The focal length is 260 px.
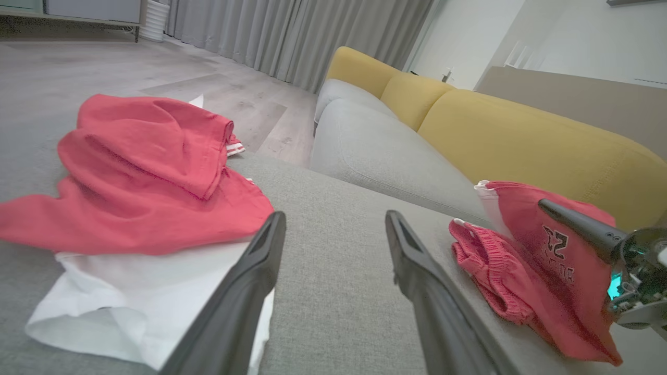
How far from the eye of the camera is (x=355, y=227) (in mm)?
301

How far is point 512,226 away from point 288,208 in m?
0.264

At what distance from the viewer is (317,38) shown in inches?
124.27

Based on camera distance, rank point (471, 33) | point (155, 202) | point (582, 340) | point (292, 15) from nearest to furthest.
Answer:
point (155, 202), point (582, 340), point (471, 33), point (292, 15)

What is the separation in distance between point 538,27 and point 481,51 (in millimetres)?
339

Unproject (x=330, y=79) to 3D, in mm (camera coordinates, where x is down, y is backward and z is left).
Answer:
(-1177, -2498, 34)

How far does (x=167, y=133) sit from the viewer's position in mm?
233

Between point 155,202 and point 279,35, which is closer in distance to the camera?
point 155,202

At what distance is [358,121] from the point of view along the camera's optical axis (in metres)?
1.006

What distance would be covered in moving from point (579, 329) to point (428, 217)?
22.5 cm

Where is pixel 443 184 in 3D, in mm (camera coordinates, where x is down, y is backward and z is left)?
(-40, -713, -308)

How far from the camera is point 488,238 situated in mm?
286

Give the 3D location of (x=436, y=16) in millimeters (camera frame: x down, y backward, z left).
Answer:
(-2043, -2783, -1149)

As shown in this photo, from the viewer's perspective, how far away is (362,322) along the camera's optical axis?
7.73 inches

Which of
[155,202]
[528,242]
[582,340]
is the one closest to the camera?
[155,202]

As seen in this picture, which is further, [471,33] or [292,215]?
[471,33]

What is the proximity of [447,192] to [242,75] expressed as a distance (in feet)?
8.688

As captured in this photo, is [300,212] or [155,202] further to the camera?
[300,212]

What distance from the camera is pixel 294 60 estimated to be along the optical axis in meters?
3.259

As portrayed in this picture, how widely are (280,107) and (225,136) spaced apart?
1989 mm

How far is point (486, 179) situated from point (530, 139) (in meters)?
0.187

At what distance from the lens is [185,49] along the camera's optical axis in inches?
106.64

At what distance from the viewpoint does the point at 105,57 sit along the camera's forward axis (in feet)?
5.163
